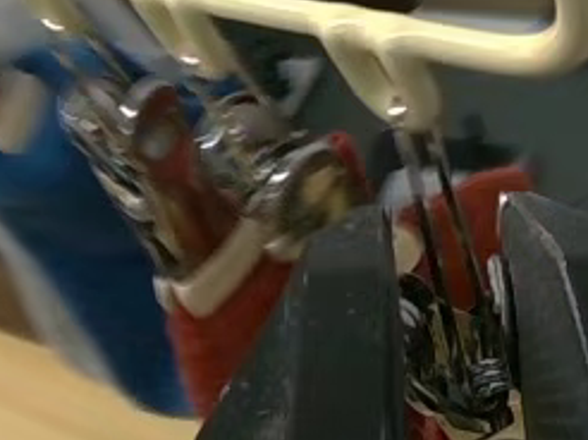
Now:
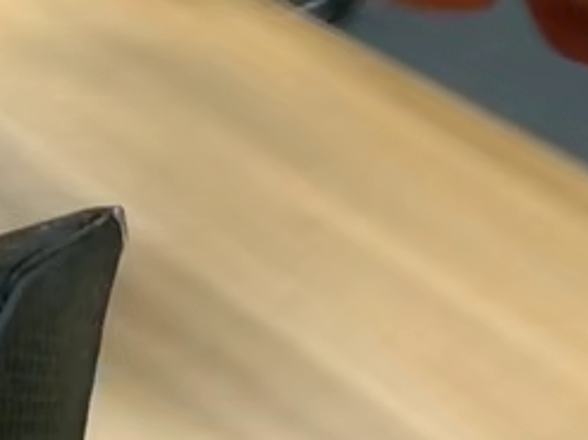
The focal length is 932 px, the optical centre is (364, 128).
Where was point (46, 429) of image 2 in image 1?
on the gripper
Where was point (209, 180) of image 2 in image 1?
out of view
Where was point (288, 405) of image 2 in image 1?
out of view
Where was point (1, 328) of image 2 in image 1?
on the gripper
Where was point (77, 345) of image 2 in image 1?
on the gripper
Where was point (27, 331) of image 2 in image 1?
on the gripper
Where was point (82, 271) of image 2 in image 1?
on the gripper
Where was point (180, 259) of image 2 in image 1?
out of view
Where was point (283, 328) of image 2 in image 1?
out of view
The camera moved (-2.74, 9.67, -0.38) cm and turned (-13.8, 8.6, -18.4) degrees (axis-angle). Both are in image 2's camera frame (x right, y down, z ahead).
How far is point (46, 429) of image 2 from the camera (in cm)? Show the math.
Match in image 1: it moves with the camera, so can't triangulate
Depth by eye ~ 8.0 cm
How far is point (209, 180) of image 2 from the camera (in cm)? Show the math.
Match in image 1: out of view, so can't triangulate
Depth by eye ~ 32.7 cm
